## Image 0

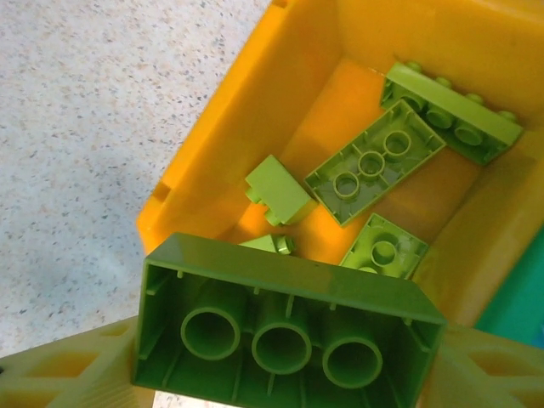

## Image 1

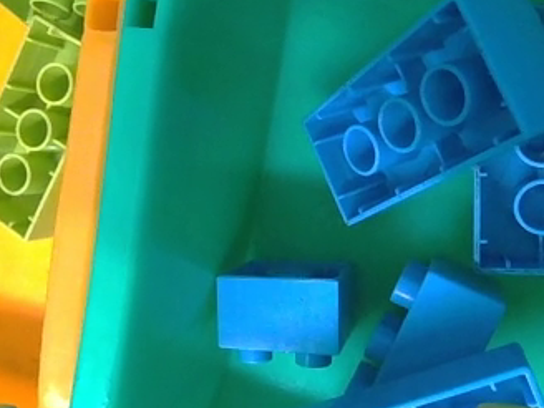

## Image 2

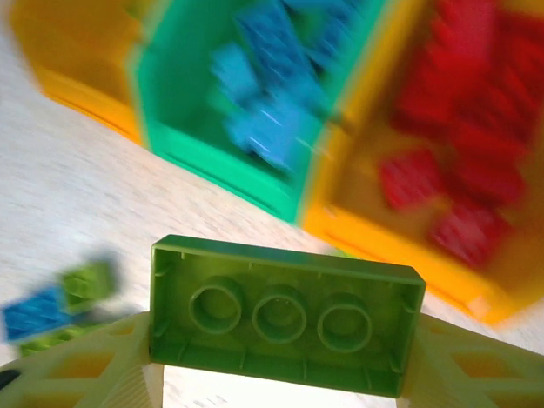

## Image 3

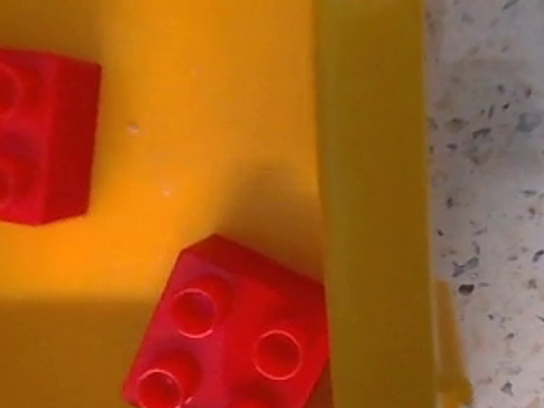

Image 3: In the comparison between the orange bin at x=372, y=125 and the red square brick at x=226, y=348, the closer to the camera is the orange bin.
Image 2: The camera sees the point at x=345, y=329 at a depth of 82 mm.
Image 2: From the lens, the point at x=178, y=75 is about 216 mm away.
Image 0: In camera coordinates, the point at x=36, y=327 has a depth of 240 mm.
